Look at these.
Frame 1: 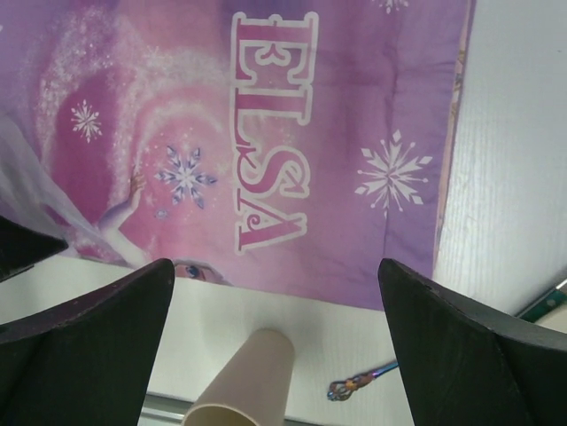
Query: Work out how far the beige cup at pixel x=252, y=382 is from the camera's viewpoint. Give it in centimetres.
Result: 31.4 cm
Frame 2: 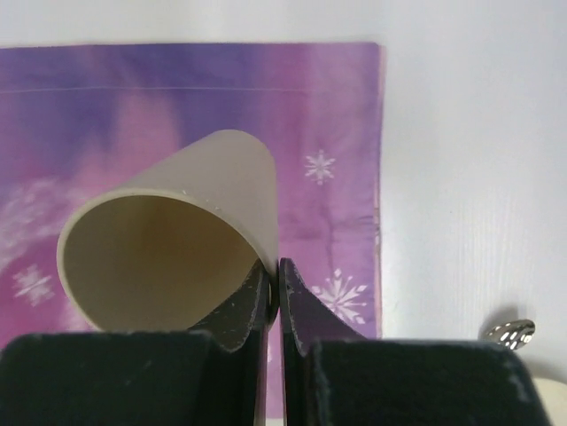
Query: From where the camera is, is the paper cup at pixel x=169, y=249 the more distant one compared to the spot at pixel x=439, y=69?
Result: no
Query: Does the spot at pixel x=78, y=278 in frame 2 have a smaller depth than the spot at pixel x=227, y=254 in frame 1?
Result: yes
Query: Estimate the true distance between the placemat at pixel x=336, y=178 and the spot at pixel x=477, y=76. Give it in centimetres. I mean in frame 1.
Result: 13.9 cm
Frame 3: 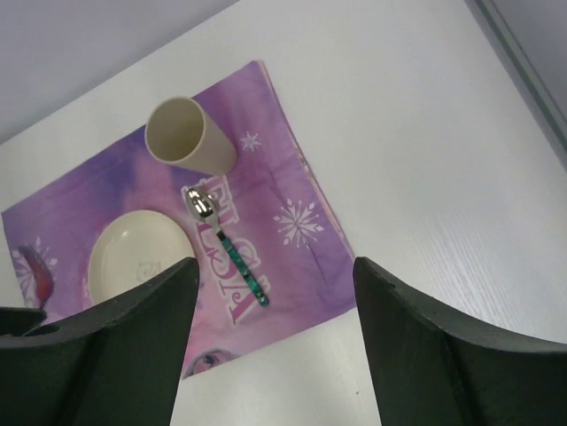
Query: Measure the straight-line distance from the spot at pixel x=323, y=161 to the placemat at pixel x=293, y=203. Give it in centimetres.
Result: 7.4 cm
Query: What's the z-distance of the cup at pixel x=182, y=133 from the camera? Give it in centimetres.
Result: 48.6 cm
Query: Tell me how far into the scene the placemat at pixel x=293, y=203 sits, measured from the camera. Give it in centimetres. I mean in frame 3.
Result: 50.1 cm
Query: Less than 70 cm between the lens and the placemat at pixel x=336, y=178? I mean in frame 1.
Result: yes
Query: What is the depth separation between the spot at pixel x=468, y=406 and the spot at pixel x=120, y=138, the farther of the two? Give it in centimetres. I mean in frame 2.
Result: 31.5 cm
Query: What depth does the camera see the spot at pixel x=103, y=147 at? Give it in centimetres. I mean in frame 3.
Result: 62.0 cm
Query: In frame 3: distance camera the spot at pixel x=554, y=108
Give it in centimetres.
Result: 43.0 cm
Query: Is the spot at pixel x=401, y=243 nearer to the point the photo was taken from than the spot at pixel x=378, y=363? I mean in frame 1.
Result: yes
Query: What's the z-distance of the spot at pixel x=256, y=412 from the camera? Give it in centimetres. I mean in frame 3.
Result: 48.4 cm
